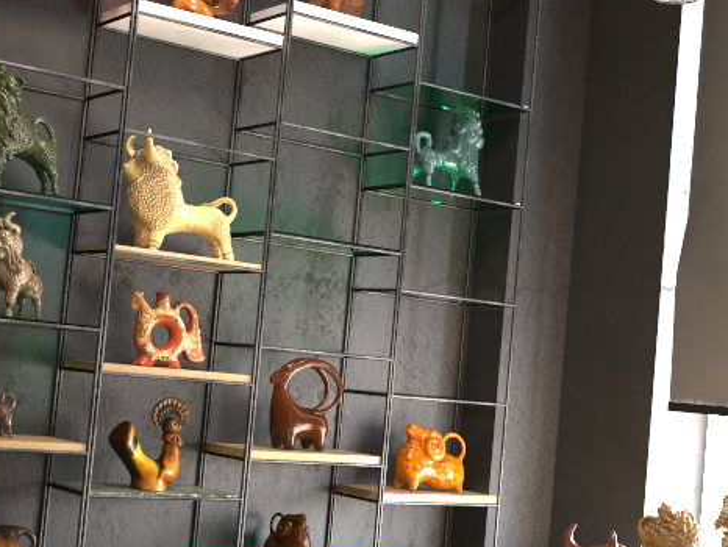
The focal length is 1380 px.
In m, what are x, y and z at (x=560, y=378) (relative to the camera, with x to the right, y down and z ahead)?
(0.70, 0.38, 4.91)

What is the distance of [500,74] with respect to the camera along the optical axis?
492 centimetres

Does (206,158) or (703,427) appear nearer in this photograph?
(206,158)

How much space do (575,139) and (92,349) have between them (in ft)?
6.32

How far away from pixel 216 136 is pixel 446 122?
924 mm

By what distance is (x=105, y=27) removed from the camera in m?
4.09

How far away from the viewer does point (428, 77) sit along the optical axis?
4806 mm

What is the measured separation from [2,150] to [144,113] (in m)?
0.59

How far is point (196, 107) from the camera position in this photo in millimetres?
4274

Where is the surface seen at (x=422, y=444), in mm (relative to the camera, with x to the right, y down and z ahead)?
(194, 564, 4551)

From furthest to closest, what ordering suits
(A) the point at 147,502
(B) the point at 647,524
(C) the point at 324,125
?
1. (C) the point at 324,125
2. (A) the point at 147,502
3. (B) the point at 647,524

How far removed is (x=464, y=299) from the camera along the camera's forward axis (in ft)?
14.9

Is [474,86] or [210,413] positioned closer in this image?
[210,413]

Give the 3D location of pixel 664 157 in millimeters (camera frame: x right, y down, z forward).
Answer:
(1011, -391, 4633)

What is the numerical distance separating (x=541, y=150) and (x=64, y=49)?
1724 mm

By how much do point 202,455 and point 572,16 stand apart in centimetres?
206

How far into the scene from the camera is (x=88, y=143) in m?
4.07

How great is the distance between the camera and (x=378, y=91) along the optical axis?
4.62 m

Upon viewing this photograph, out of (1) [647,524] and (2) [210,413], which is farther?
(2) [210,413]

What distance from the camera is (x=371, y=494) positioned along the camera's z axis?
14.5ft

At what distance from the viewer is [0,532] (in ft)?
12.2

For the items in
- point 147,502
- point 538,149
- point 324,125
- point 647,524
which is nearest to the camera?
point 647,524

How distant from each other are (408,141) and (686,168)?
0.95m
